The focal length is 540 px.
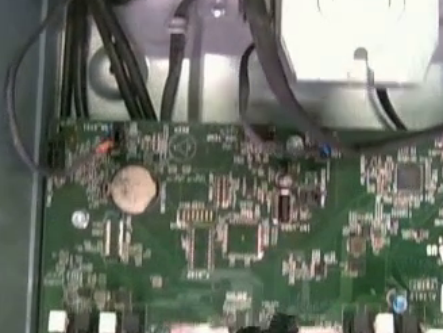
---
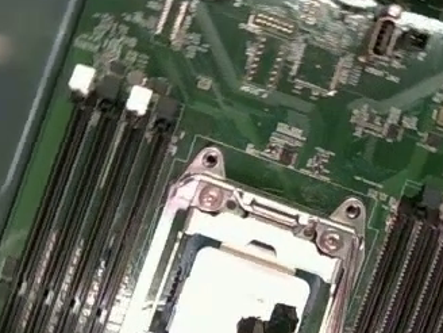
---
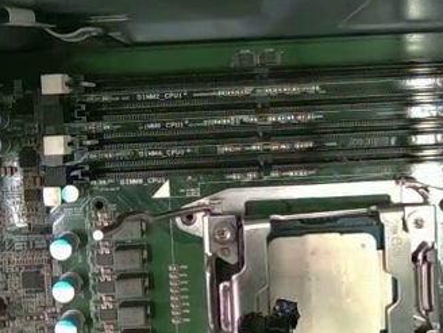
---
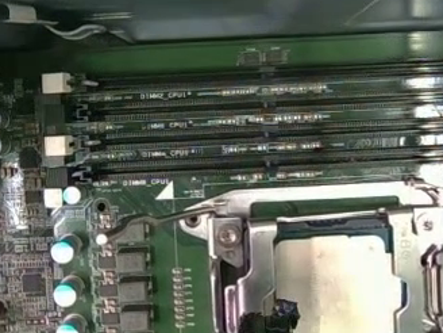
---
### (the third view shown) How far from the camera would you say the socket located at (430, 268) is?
about 195mm

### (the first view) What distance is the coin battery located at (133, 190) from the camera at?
about 236mm

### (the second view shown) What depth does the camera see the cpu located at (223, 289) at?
about 196mm

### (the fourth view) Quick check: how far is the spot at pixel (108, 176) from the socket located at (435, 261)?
about 120mm

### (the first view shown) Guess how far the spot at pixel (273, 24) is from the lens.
about 170mm

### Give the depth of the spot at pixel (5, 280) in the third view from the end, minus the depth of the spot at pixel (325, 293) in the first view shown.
-40mm

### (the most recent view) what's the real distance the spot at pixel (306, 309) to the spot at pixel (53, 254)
about 90mm

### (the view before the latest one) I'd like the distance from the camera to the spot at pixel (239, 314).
about 190mm

